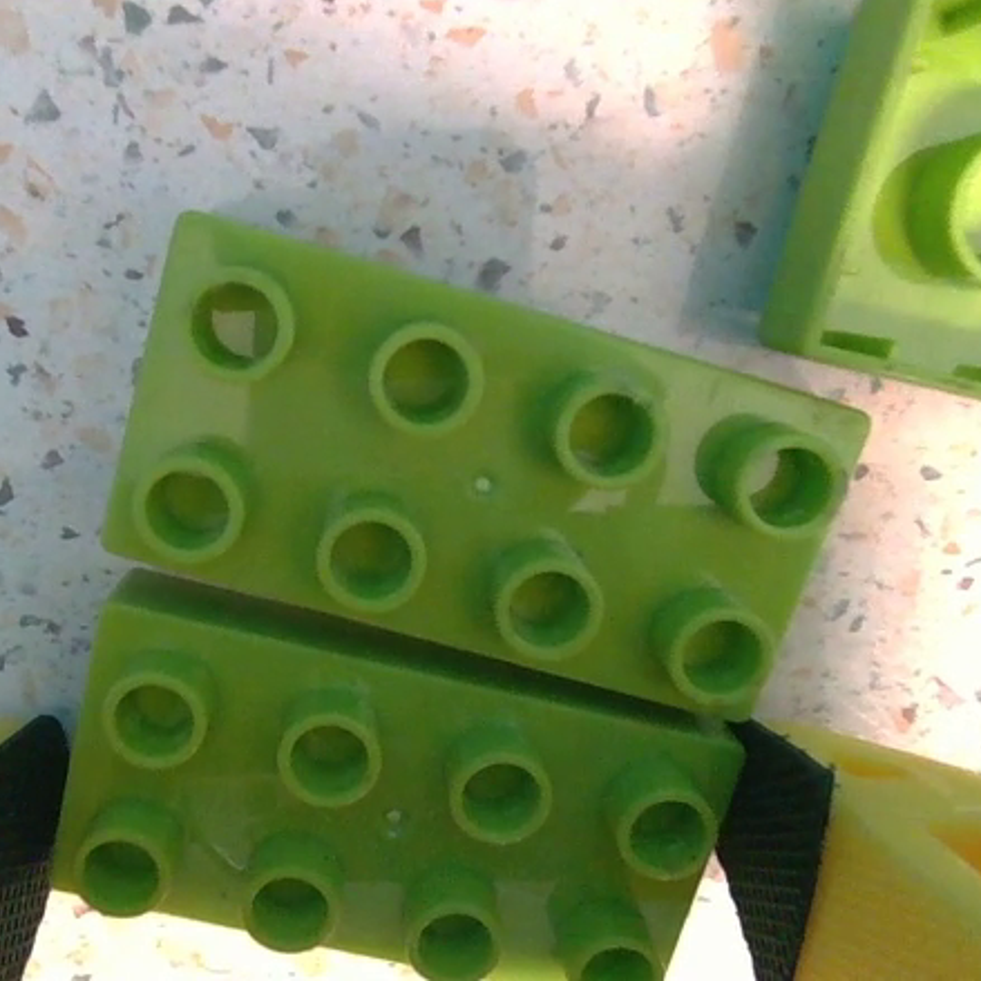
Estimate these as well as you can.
(1) Suppose the arm on whichever side of the frame is closer handles the overturned square green brick at <968, 186>. Is that the left-side arm?
Solution: no
(2) Which sideways nudge to the lime green brick at <410, 792> is the risky one with the overturned square green brick at <968, 186> nearby, right or left from the camera's view?
Solution: right
(3) With y measured downward from the top of the image, whose center has the lower y number, the overturned square green brick at <968, 186> or the lime green brick at <410, 792>?
Solution: the overturned square green brick
(4) Going from the top of the image toward the bottom, which do you get to later: the lime green brick at <410, 792> or the overturned square green brick at <968, 186>?
Solution: the lime green brick
